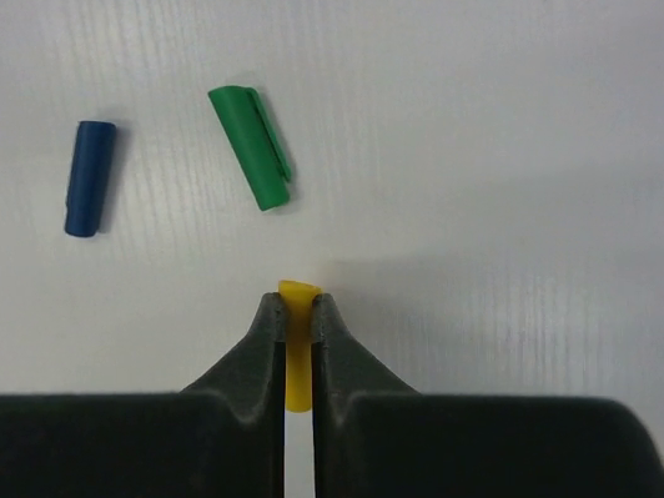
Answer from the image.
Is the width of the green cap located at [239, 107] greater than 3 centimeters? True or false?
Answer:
False.
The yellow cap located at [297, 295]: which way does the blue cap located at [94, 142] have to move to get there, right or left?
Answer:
Right.
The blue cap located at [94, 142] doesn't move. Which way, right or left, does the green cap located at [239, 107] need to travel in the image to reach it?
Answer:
Left.
